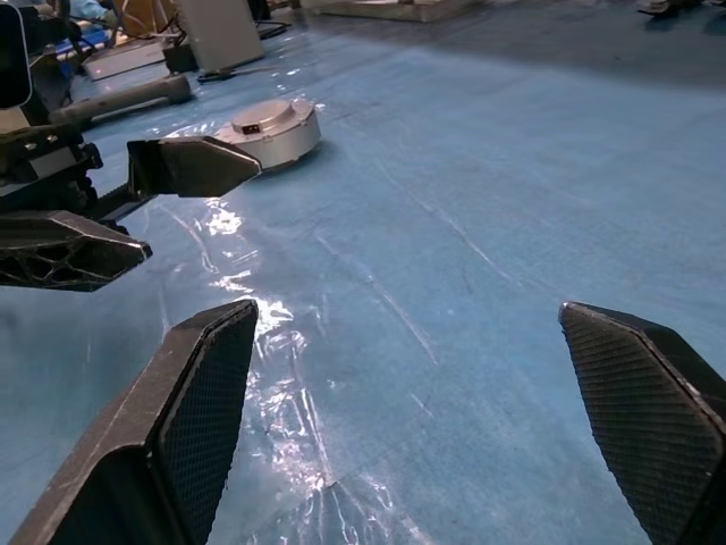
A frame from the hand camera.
Given the surface at 663,355 and the surface at 369,378, return the one closer to the camera.
A) the surface at 663,355 B) the surface at 369,378
A) the surface at 663,355
nearer the camera? the surface at 328,161 or the surface at 310,312
A) the surface at 310,312 B) the surface at 328,161
A) the surface at 310,312
Which has the larger depth value, the surface at 117,307 or the surface at 440,360?
A) the surface at 117,307 B) the surface at 440,360
A) the surface at 117,307
What's the camera depth reading for the surface at 356,136?
A) 905 mm B) 188 mm C) 86 mm D) 413 mm
D) 413 mm
Distance, the surface at 117,307 to the surface at 356,136?
A) 120 mm B) 57 mm C) 250 mm
C) 250 mm
what's the real distance the surface at 328,161 to the surface at 440,360
A) 141 mm B) 241 mm
B) 241 mm
Measure the surface at 663,355 to the surface at 310,312, straight line.
A) 394 mm B) 265 mm C) 588 mm D) 178 mm
D) 178 mm
